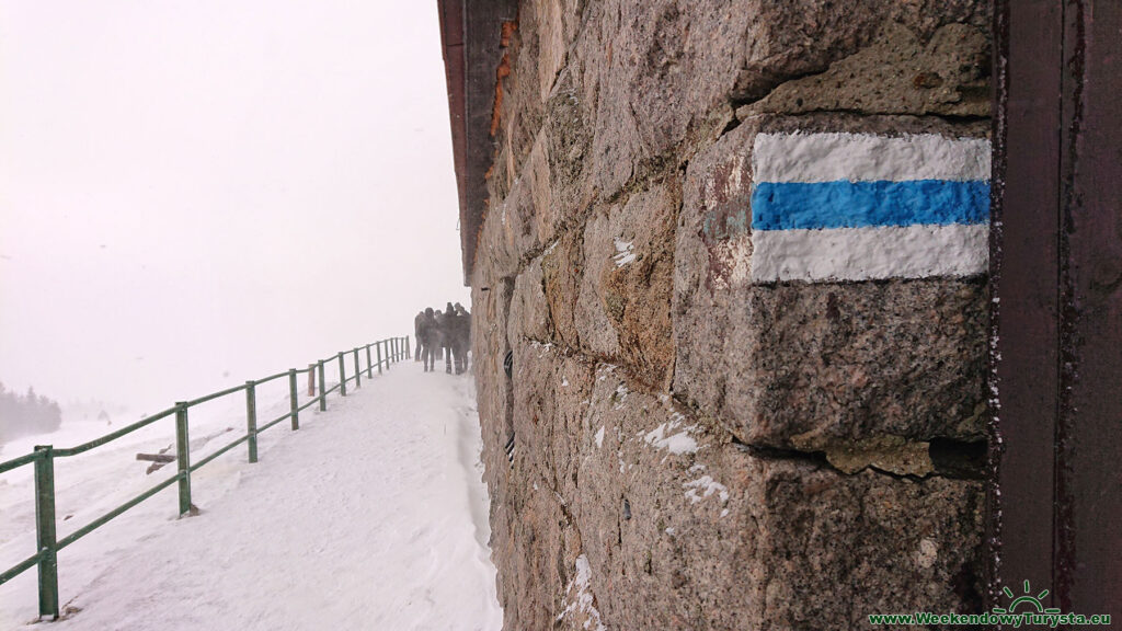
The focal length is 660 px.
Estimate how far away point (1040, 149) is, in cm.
90.7
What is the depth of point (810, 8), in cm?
94.1
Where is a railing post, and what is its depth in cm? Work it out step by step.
Pixel: (46, 532)
Endpoints: (42, 445), (50, 618)
Span in the image = √((50 − 42)² + (618 − 445)²) = 173 px
Actual span ≈ 98.0 cm
Depth = focal length × actual span ÷ span in the image = 660 × 98.0 ÷ 173 = 373.9 cm
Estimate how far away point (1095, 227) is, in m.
0.872
